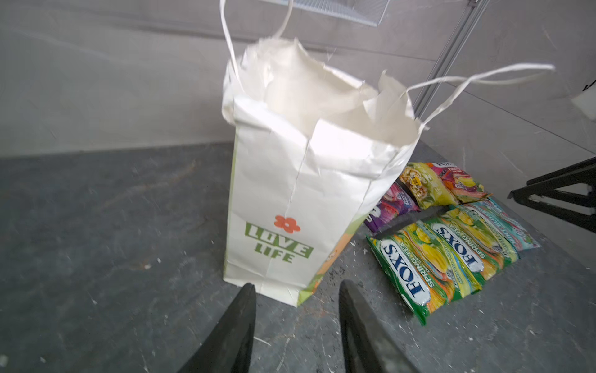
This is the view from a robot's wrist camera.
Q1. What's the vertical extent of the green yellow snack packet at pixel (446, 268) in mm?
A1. 36 millimetres.

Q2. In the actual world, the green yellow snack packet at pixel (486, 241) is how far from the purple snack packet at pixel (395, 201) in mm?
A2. 183 millimetres.

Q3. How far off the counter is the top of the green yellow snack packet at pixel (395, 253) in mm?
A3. 38 millimetres.

